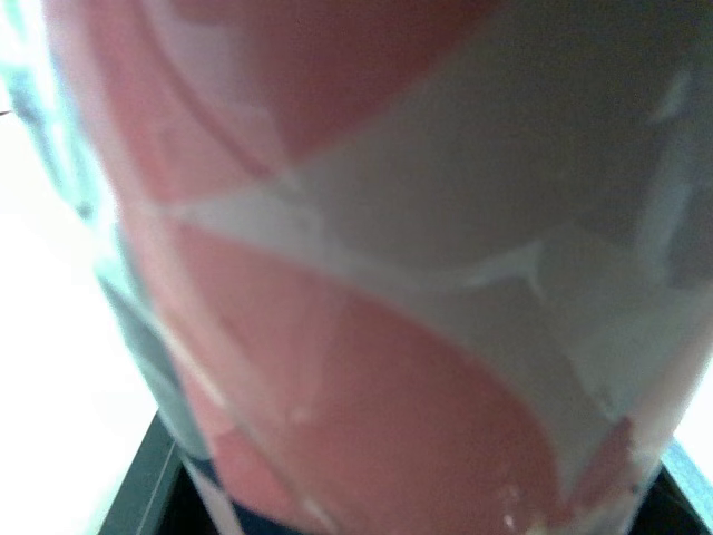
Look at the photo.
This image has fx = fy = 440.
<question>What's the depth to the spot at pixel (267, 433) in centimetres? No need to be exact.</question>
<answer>9</answer>
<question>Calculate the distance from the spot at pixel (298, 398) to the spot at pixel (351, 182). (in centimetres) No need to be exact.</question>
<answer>5</answer>
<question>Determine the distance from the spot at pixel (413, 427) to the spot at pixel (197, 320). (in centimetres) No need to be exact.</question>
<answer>6</answer>
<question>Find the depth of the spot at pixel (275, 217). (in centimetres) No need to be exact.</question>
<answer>11</answer>
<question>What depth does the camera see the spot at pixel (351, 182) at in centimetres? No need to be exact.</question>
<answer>11</answer>
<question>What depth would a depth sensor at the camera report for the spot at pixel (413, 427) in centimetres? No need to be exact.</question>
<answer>9</answer>
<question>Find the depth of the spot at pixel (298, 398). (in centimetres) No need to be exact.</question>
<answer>9</answer>
